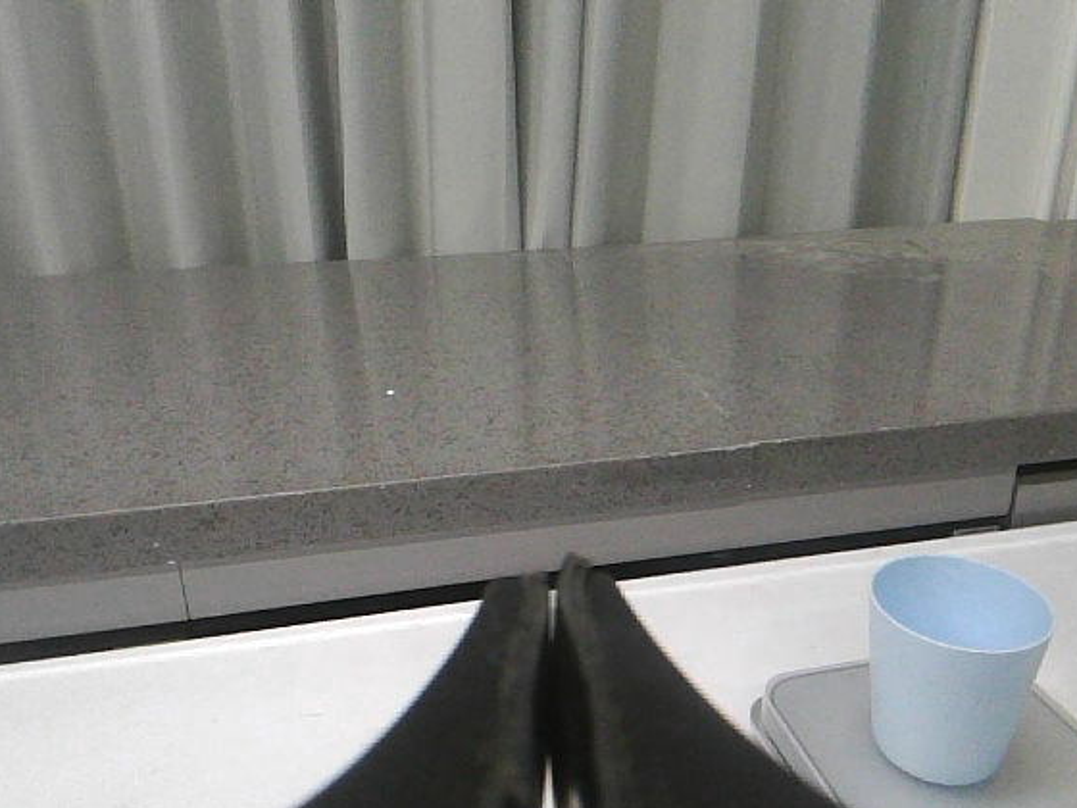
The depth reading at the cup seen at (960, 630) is four hundred forty-eight millimetres.
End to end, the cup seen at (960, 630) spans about one hundred millimetres.
